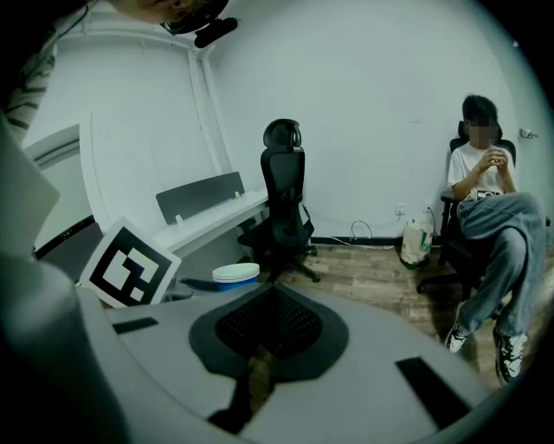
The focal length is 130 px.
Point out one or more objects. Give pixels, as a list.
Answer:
- seated person (485,199)

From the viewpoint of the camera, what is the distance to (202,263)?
1.086 metres

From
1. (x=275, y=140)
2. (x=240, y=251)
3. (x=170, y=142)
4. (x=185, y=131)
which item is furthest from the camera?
(x=240, y=251)

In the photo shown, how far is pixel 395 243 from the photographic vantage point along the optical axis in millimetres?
974

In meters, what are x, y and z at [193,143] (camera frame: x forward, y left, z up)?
(1.015, 0.761, 0.726)

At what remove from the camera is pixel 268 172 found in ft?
2.086

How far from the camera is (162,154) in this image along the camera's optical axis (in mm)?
806

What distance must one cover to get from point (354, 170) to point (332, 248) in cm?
79.0

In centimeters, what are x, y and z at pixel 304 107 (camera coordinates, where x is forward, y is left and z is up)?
(90.5, -25.3, 96.3)

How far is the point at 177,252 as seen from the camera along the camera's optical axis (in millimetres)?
400

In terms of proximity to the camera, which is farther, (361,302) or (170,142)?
(170,142)

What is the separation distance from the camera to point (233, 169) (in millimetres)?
1317

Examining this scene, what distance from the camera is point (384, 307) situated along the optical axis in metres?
0.580

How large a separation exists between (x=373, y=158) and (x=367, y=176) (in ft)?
0.509

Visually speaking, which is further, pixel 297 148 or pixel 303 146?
pixel 303 146

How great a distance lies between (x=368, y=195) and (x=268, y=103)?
1.226 meters

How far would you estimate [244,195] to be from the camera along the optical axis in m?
1.204

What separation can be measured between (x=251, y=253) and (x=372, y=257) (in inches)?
48.28
